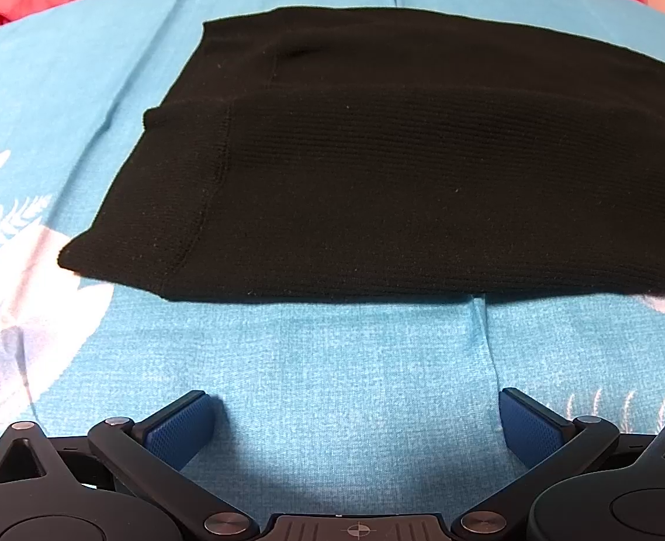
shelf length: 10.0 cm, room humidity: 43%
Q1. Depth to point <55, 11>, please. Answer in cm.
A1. ~39.0 cm

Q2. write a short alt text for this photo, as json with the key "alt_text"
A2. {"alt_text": "a folded dark garment lying on a light blue patterned sheet, with two gripper fingers at the bottom edge"}

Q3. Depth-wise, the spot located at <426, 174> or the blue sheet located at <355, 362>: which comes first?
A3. the blue sheet

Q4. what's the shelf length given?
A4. 10.0 cm

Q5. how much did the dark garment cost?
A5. i can't tell its price from the photo.

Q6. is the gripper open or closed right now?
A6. it's open

